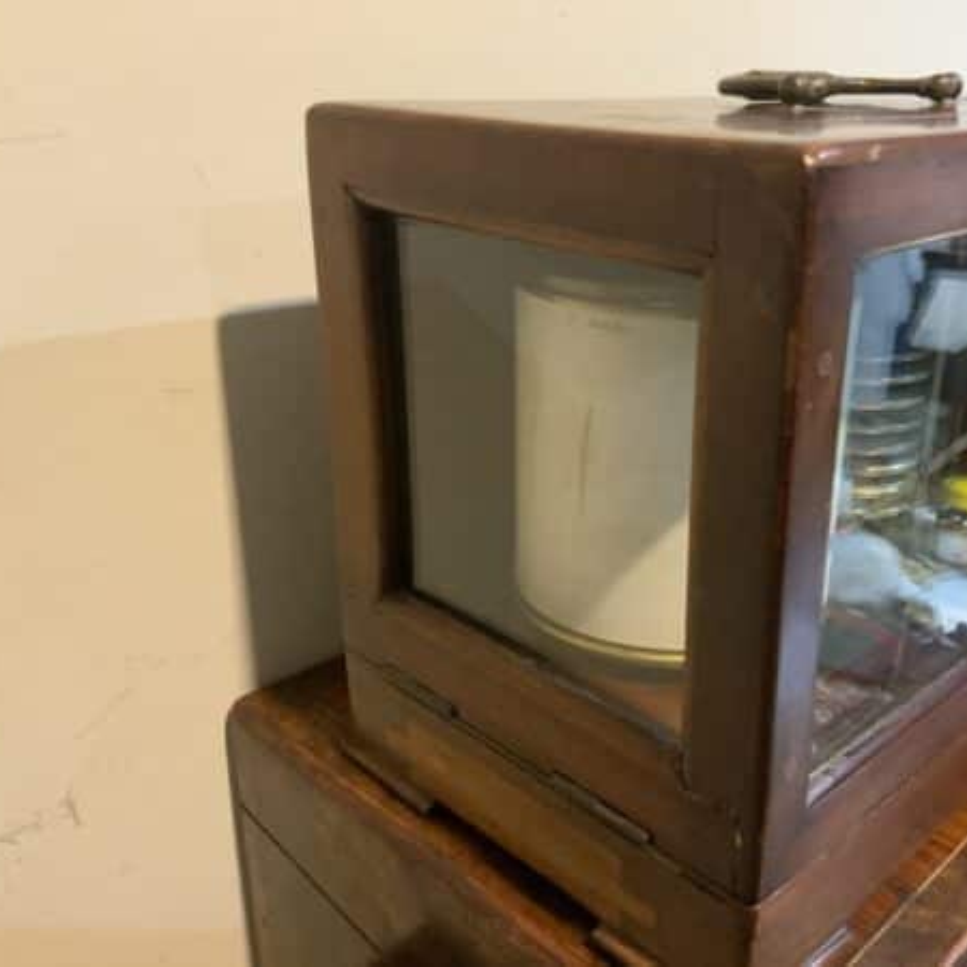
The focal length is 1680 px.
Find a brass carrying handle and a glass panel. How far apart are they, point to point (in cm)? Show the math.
Brass carrying handle: pixel (834, 87), depth ≈ 47.9 cm
Glass panel: pixel (553, 452), depth ≈ 49.2 cm
Gap across the image ≈ 13.1 cm
Depth gap = 49.2 - 47.9 = 1.3 cm
Distance = sqrt(gap across the image^2 + depth gap^2) = sqrt(13.1^2 + 1.3^2) = 13.2 cm
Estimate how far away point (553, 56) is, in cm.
62.7
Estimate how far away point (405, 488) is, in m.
0.52
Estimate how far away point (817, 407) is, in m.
0.40
